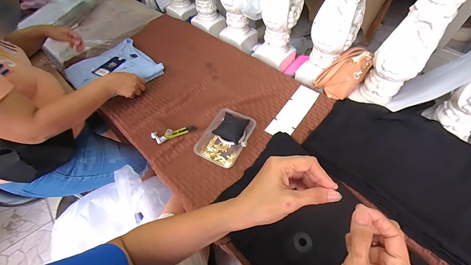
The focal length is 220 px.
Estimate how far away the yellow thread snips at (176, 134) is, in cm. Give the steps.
Edge pixels: (151, 138), (197, 127)
Actual size ~ 13.8 cm
Size in pixels = sqrt((197 - 151)**2 + (138 - 127)**2) = 47 px
Depth = focal length * actual size / size in pixels = 220 * 13.8 / 47 = 64.6 cm
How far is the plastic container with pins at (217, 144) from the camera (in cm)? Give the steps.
Edge pixels: (241, 114), (209, 161)
Actual size ~ 16.3 cm
Size in pixels = sqrt((241 - 209)**2 + (161 - 114)**2) = 57 px
Depth = focal length * actual size / size in pixels = 220 * 16.3 / 57 = 62.9 cm
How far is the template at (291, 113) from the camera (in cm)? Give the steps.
Edge pixels: (310, 88), (272, 135)
Actual size ~ 19.0 cm
Size in pixels = sqrt((310 - 272)**2 + (135 - 88)**2) = 60 px
Depth = focal length * actual size / size in pixels = 220 * 19.0 / 60 = 69.7 cm
